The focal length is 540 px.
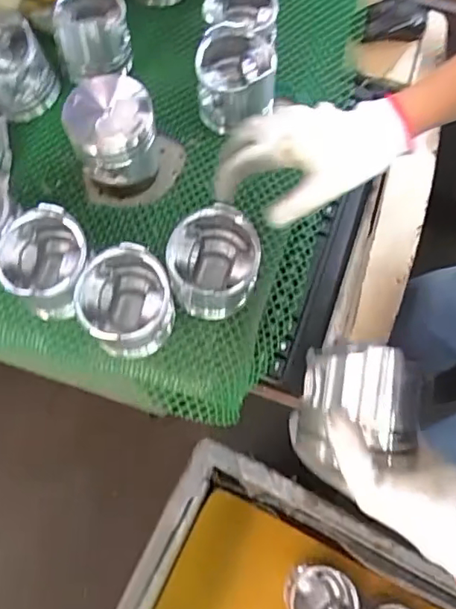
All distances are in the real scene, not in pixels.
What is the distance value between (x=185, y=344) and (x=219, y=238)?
11.7 centimetres

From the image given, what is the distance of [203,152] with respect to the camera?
0.63 meters

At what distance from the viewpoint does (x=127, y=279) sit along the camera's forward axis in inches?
21.80

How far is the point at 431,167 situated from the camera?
0.71 m

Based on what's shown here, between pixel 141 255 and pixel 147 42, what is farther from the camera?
pixel 147 42

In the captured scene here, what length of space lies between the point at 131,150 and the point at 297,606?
65.0 cm

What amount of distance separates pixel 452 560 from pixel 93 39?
60.2 centimetres

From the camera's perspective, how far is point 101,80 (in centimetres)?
53.4

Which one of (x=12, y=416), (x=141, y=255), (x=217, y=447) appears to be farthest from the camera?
(x=12, y=416)

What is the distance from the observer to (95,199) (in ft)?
2.05

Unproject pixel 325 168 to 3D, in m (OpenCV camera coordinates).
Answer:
(0.079, -0.111, 0.435)

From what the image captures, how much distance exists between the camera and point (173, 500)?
0.60 meters

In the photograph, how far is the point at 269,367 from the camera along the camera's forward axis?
0.61 meters

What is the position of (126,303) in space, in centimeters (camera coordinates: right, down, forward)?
(-10.6, -0.3, 55.1)

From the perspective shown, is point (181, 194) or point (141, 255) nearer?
point (141, 255)

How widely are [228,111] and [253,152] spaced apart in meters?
0.17

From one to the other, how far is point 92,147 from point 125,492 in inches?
36.75

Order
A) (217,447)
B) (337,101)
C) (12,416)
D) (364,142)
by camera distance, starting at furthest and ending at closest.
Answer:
(12,416) → (337,101) → (217,447) → (364,142)

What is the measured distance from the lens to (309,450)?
0.46 meters

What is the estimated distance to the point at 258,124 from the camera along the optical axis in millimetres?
459

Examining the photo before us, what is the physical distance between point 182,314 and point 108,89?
0.25 m

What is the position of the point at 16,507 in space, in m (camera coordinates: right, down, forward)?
(-0.466, 0.441, 1.192)

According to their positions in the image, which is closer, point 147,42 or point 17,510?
point 147,42
